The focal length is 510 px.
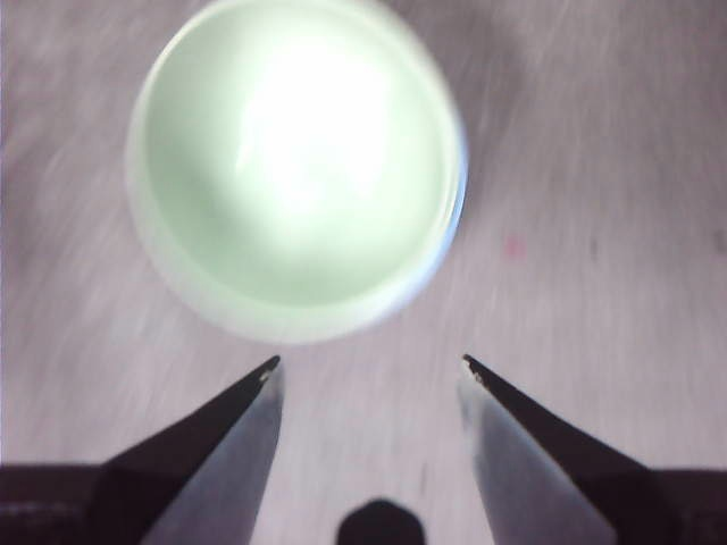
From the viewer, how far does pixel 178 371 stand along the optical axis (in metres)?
0.31

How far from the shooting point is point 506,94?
262 mm

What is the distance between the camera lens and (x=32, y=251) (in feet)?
1.14

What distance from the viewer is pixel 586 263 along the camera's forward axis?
0.25m

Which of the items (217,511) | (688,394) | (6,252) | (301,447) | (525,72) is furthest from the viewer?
(6,252)

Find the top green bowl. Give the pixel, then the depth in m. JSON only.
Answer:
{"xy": [298, 165], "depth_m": 0.287}

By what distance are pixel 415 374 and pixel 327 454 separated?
69mm

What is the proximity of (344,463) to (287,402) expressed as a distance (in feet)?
0.15

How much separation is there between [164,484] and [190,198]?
188 millimetres

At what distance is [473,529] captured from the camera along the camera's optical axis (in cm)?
26.4

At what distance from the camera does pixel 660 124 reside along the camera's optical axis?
241 mm

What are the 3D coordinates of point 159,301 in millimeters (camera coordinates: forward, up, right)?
(318, -19, -132)

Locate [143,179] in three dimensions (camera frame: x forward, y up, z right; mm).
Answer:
(214, 38, -95)

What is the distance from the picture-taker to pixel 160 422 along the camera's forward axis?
31.7 cm

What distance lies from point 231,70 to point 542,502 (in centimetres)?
22.3

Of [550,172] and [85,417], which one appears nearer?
[550,172]

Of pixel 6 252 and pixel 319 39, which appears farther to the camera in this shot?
pixel 6 252

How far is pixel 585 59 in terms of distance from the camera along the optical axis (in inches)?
9.89
